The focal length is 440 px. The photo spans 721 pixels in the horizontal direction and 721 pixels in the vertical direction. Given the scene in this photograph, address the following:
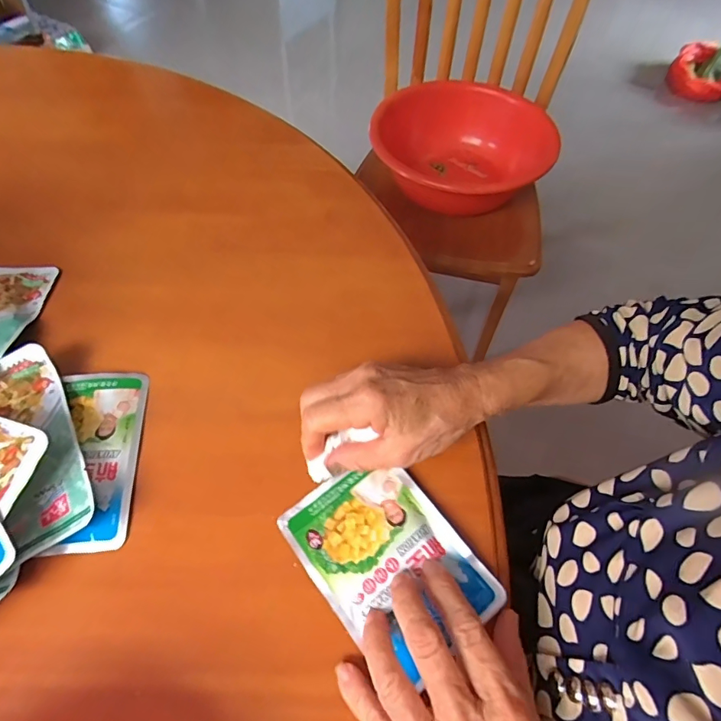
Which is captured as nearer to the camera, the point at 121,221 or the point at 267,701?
the point at 267,701

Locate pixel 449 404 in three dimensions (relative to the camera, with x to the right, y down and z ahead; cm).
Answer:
(5.5, 2.7, 27.7)

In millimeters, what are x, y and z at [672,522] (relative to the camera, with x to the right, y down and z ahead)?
(157, 82, 224)

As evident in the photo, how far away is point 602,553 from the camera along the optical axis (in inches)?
9.87

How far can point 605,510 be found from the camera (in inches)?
10.34

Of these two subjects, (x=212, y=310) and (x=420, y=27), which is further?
(x=420, y=27)

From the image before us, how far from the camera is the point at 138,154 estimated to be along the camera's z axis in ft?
1.55

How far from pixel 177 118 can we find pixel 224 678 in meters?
0.54

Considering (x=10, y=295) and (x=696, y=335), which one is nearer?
(x=696, y=335)

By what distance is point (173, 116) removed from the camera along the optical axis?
514 mm

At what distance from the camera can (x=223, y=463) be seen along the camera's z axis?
32.0 cm

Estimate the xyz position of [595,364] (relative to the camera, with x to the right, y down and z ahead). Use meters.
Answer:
(0.175, 0.002, 0.327)

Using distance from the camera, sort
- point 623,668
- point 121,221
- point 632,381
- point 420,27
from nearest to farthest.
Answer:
point 623,668
point 632,381
point 121,221
point 420,27

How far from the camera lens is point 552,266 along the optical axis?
4.886ft

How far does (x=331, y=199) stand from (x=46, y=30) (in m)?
2.20

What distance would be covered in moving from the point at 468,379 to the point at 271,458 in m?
0.15

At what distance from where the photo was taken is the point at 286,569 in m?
0.29

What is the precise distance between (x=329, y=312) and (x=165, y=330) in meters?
0.14

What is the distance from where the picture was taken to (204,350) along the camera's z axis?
1.215 ft

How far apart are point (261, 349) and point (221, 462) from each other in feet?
0.33

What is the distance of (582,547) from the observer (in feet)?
0.88

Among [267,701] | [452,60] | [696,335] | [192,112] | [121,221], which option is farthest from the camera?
[452,60]

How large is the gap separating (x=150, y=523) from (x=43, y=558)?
63 millimetres
